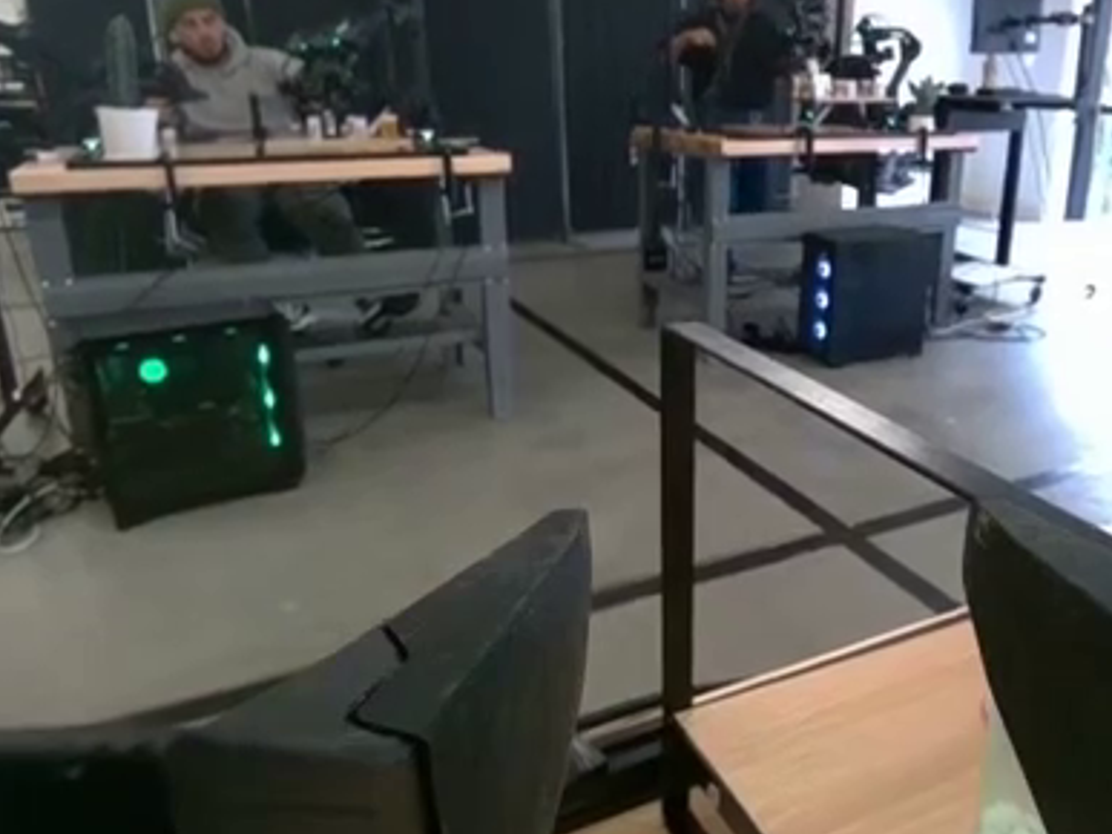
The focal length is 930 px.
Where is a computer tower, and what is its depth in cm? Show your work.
Pixel: (869, 266)
Edge pixels: (862, 360), (874, 229)
Span in pixels = √((874 - 862)² + (360 - 229)²) = 132 px
True span ≈ 45.6 cm
Depth = focal length · true span / span in pixels = 930 · 45.6 / 132 = 321.3 cm
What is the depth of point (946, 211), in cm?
341.1
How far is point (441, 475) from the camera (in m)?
2.522
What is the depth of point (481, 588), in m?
0.082
